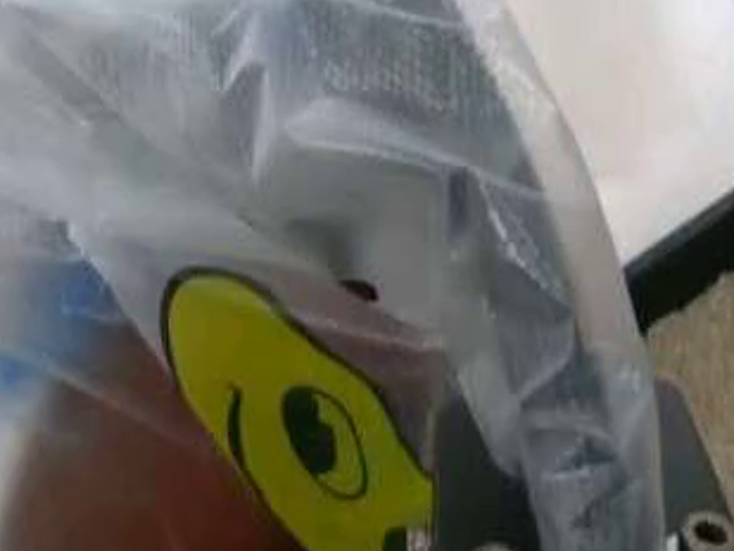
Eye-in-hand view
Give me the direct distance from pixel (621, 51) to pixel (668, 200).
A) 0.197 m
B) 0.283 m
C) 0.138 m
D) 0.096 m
D
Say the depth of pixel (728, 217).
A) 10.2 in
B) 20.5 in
B
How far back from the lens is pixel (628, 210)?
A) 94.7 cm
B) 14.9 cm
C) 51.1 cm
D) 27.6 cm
C
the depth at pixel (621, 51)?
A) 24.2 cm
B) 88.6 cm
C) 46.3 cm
C
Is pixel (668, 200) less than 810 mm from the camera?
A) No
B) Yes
B
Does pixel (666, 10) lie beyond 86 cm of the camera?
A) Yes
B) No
B
